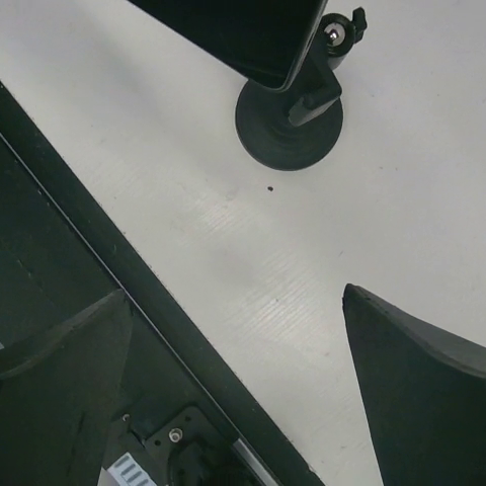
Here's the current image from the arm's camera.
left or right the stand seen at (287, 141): right
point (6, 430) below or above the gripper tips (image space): below
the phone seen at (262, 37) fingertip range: 3.4 inches
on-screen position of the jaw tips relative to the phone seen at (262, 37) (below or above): below
